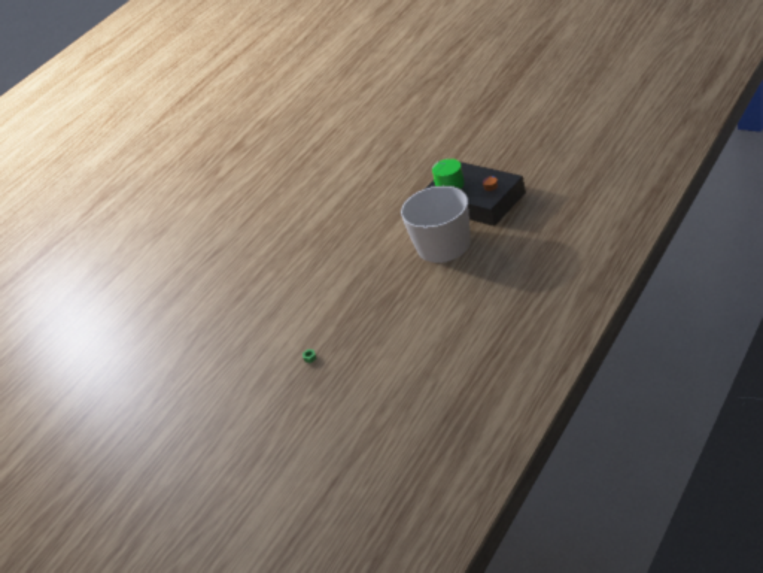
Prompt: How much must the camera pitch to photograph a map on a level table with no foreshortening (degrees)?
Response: 52

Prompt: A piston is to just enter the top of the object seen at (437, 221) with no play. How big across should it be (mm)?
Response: 69

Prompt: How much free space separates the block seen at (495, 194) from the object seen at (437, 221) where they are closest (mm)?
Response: 15

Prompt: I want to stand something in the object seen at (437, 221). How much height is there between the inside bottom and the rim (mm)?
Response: 45

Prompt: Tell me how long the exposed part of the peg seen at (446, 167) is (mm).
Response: 24

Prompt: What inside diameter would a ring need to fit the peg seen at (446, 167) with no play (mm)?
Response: 33

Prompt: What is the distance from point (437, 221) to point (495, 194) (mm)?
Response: 71

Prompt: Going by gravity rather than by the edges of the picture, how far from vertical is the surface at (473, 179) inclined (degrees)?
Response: 90

